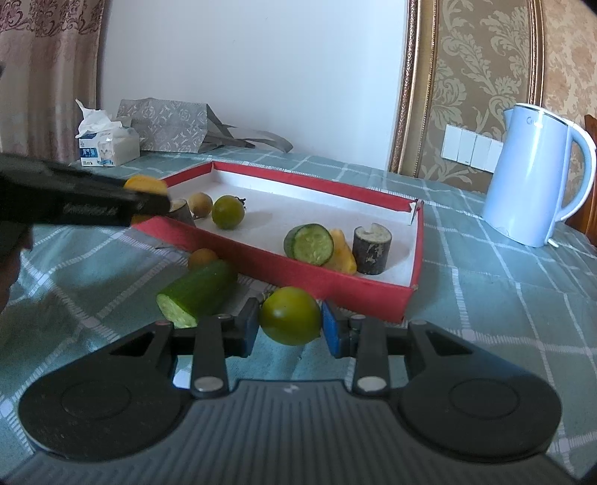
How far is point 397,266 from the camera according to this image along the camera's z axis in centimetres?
25.9

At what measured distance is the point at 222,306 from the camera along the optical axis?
0.20 metres

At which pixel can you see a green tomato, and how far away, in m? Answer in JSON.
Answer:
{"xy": [290, 315], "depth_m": 0.131}

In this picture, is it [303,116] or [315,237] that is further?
[303,116]

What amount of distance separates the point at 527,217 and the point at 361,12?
68.6cm

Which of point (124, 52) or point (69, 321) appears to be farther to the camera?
point (124, 52)

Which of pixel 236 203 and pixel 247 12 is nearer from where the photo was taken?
pixel 236 203

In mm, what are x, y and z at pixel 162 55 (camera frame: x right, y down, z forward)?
(-486, -686, 812)

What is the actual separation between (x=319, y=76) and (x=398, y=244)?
63.6 cm

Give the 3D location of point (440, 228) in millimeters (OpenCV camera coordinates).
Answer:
(219, -12, 363)

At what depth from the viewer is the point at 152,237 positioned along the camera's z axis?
0.908 feet

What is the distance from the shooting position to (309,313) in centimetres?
13.3

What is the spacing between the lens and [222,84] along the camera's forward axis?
80.6cm

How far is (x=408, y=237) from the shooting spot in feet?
1.02

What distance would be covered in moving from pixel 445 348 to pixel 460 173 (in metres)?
0.71

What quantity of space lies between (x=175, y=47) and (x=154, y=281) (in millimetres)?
973

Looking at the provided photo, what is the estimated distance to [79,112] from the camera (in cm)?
88.3

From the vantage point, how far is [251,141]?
69.1 cm

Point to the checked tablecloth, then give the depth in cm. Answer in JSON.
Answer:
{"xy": [485, 299], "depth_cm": 22.4}
